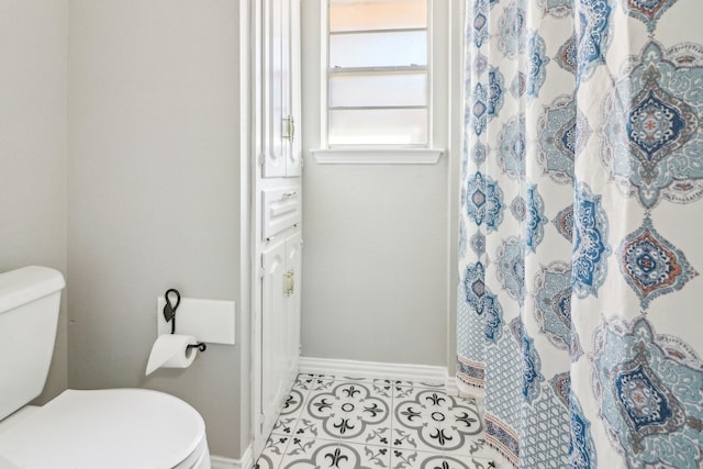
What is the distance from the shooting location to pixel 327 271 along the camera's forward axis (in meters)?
2.05

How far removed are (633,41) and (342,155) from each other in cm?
155

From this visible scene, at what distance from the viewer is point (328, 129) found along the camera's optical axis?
209cm

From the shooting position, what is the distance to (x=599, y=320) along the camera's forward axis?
52 cm

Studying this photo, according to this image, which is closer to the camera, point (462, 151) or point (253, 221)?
point (253, 221)

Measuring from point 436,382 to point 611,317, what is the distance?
1.64 m

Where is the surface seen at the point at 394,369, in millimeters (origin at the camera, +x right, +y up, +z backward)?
(237, -737, -2023)

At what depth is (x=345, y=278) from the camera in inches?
80.3

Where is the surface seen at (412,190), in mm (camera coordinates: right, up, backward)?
(320, 231, -1948)

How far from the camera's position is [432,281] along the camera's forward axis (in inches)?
77.7

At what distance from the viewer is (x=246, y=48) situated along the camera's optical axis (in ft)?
4.07

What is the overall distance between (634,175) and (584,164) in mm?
88

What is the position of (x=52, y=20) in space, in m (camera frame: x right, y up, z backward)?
(-1.00, 0.71, -1.24)

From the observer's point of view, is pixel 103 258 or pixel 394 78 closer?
pixel 103 258

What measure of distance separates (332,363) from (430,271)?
2.44ft

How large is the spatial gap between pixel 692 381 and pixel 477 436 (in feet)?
4.35

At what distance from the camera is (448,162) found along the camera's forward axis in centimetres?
188

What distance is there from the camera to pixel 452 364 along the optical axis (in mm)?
1898

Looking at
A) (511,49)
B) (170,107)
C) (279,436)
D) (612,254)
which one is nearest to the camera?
(612,254)

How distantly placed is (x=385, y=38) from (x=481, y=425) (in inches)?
78.3

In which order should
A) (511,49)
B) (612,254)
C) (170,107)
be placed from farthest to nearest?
1. (170,107)
2. (511,49)
3. (612,254)

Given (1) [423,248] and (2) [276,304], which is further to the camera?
(1) [423,248]

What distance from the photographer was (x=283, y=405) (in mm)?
1757
